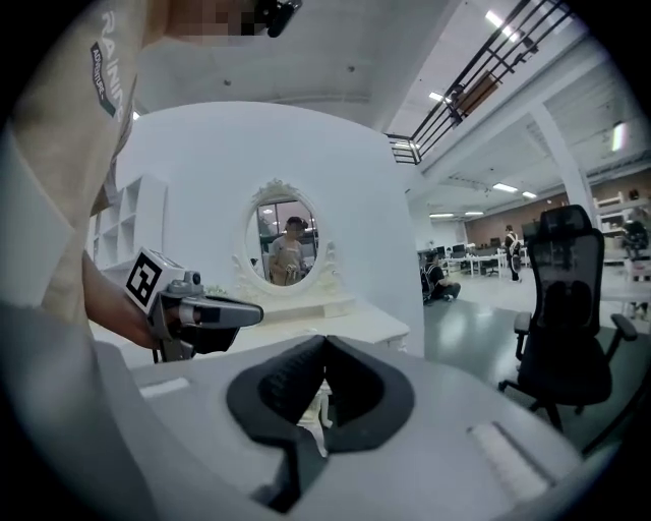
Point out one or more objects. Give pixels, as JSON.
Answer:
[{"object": "mirror", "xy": [288, 244]}]

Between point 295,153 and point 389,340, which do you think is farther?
point 295,153

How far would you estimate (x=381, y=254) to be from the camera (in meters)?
0.990

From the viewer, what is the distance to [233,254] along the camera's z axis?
0.884 meters

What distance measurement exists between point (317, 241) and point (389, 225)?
1.663ft

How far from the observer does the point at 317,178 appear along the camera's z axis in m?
0.963

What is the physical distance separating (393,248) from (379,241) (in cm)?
11.0

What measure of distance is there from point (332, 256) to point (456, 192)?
438.6 cm

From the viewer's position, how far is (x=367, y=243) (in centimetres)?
98.0

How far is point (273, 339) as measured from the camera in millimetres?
605

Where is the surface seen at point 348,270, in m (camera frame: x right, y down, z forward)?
(0.135, 0.070, 0.953)

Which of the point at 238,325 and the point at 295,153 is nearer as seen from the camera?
the point at 238,325

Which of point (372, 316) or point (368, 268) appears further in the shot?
point (368, 268)

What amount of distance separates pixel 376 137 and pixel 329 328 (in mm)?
1448

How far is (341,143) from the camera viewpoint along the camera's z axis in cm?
100.6

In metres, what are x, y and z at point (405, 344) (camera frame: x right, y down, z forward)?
(0.314, 0.342, 0.530)

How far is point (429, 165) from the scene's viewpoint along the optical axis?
246.3cm

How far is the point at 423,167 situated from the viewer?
263.6 cm
